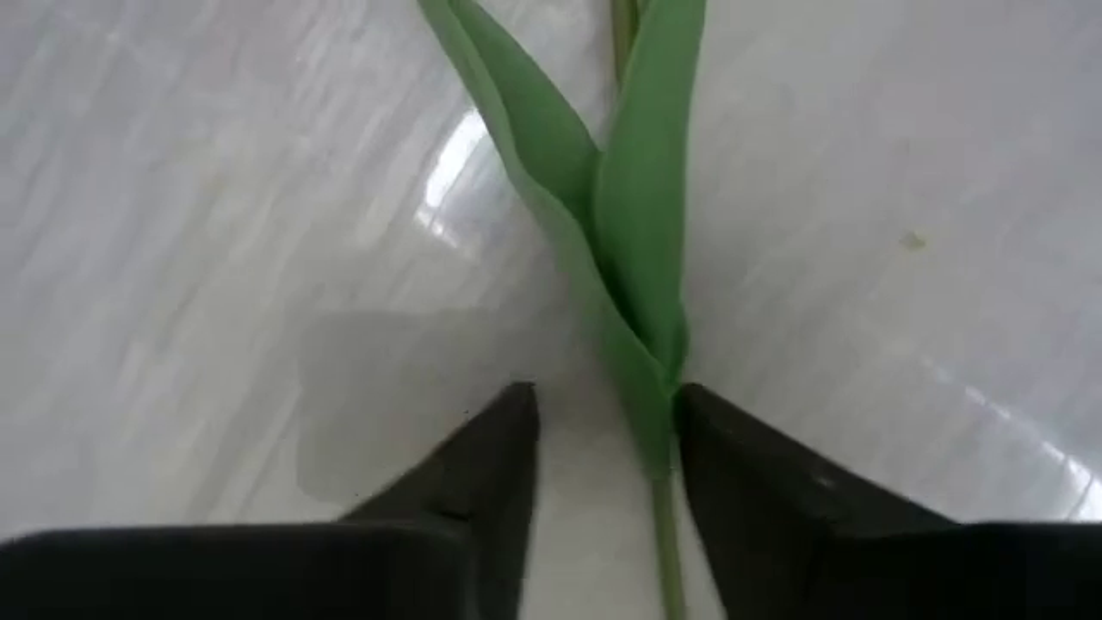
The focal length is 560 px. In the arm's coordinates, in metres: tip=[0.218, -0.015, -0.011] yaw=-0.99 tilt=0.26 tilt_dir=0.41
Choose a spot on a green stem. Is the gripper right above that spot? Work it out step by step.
Green stem: at (660, 484)
Where the gripper would land: (608, 412)
Error right in the image ≈ 0.008 m
Error up in the image ≈ -0.013 m
Image right, in the arm's axes = (cos(yaw), sin(yaw)) = (cos(-0.99), sin(-0.99)) = (0.549, -0.836)
Image up, in the arm's axes = (-sin(yaw), cos(yaw)) = (0.836, 0.549)
Move = error right × image right + error up × image up = 0.008 × (0.549, -0.836) + (-0.013) × (0.836, 0.549) = (-0.006, -0.014) m
New position = tip + move = (0.218, -0.015) + (-0.006, -0.014) = (0.212, -0.029) m
Distance to move = √((-0.006)² + (-0.014)²) = 0.015 m
Lined up (within 0.02 m)? 0.015 < 0.02, so yes
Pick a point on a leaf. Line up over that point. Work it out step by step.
Leaf: at (641, 174)
Where the gripper would land: (608, 412)
Error right in the image ≈ 0.003 m
Error up in the image ≈ 0.043 m
Image right, in the arm's axes = (cos(yaw), sin(yaw)) = (cos(-0.99), sin(-0.99)) = (0.549, -0.836)
Image up, in the arm's axes = (-sin(yaw), cos(yaw)) = (0.836, 0.549)
Move = error right × image right + error up × image up = 0.003 × (0.549, -0.836) + 0.043 × (0.836, 0.549) = (0.038, 0.021) m
New position = tip + move = (0.218, -0.015) + (0.038, 0.021) = (0.256, 0.006) m
Distance to move = √(0.038² + 0.021²) = 0.043 m
Lined up to begin with (within 0.02 m)? 0.043 ≥ 0.02, so no
